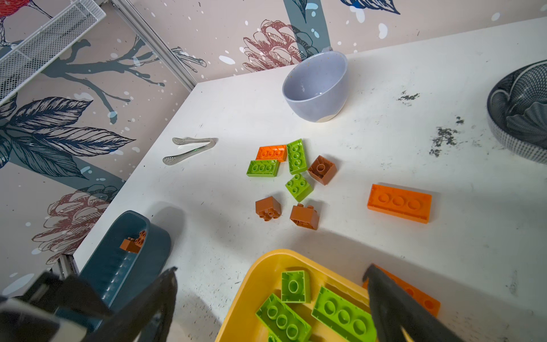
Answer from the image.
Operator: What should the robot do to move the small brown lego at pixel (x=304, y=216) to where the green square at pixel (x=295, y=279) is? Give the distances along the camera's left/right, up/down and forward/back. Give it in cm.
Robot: left 1.6 cm, then down 6.9 cm, then back 2.4 cm
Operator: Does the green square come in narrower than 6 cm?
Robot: yes
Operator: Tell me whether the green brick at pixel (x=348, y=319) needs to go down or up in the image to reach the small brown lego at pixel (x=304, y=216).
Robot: up
